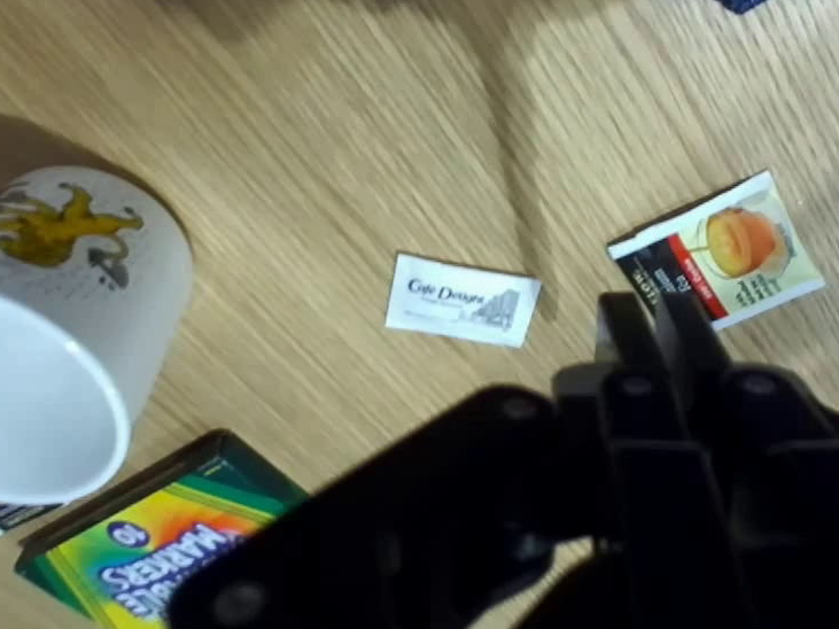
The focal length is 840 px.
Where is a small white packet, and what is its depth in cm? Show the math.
Pixel: (463, 300)
Endpoints: (389, 289), (532, 314)
Size in pixels = √((532 − 389)² + (314 − 289)²) = 145 px
Actual size ≈ 5.8 cm
Distance from the camera = focal length × actual size ÷ size in pixels = 840 × 5.8 ÷ 145 = 33.6 cm
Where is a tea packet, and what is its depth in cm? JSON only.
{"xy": [745, 245], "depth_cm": 30.9}
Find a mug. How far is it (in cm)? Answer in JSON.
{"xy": [55, 261], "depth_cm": 26.0}
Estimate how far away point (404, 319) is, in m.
0.34
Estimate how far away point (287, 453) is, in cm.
39.3
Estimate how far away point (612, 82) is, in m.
0.28
